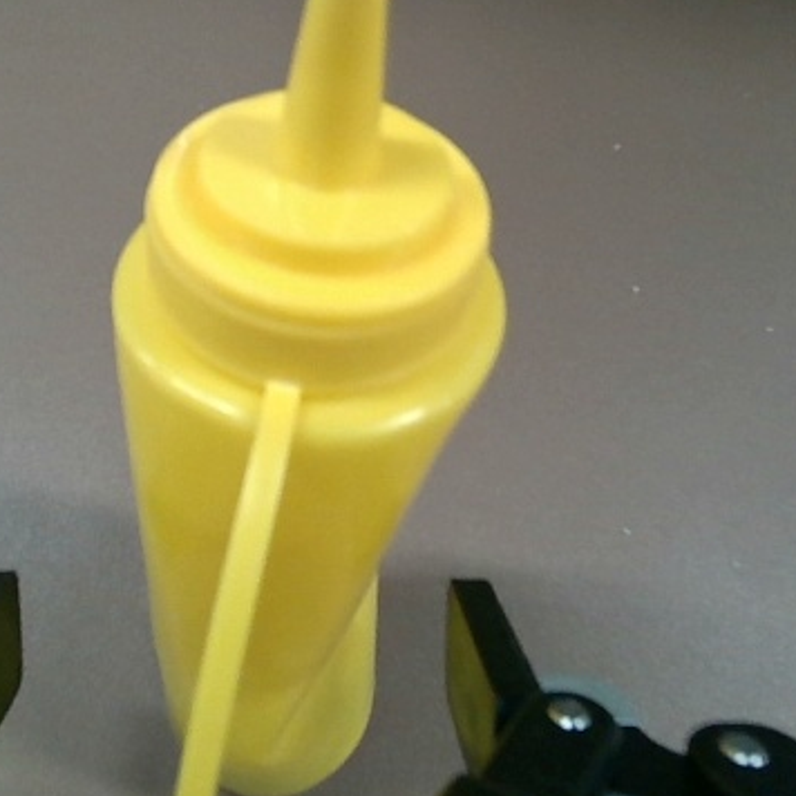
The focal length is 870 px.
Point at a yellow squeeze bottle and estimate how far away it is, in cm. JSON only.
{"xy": [307, 296], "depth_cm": 9.5}
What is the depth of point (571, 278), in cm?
25.9
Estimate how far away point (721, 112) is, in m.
0.29
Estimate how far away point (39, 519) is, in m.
0.22
